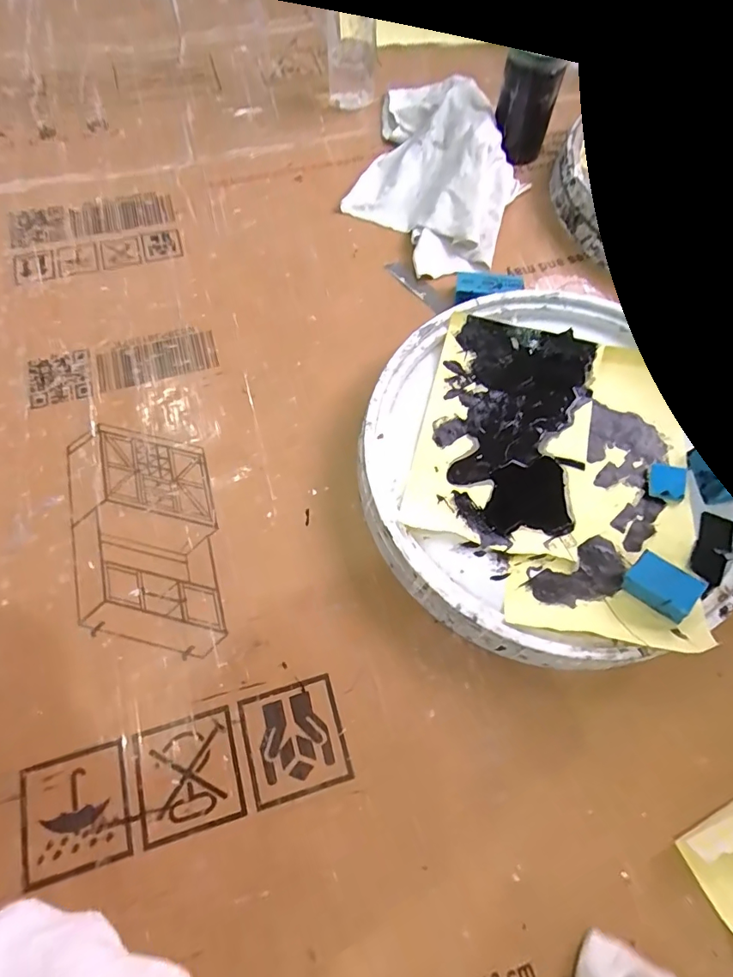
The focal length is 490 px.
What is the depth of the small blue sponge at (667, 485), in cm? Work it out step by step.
Endpoints: (666, 464), (666, 502)
True size ≈ 2.8 cm
Size in pixels = 502 − 464 = 38 px
Distance = focal length × true size ÷ size in pixels = 490 × 2.8 ÷ 38 = 36.1 cm
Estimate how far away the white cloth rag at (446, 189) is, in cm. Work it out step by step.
Endpoints: (492, 106), (415, 272)
True size ≈ 18.1 cm
Size in pixels = √((492 − 415)² + (272 − 106)²) = 183 px
Distance = focal length × true size ÷ size in pixels = 490 × 18.1 ÷ 183 = 48.5 cm
